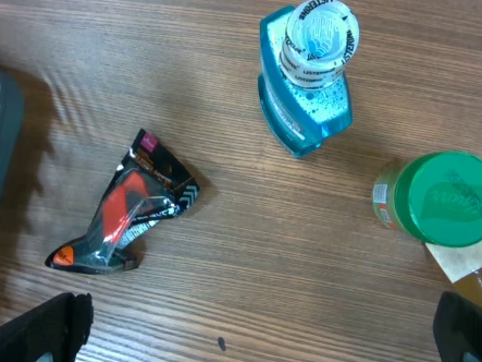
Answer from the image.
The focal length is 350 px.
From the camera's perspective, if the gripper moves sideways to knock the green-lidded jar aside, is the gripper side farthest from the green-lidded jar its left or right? left
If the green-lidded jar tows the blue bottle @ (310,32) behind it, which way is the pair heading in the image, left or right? right
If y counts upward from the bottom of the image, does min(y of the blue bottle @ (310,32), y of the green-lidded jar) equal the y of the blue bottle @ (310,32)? no
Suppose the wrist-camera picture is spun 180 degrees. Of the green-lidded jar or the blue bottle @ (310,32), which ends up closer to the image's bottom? the blue bottle
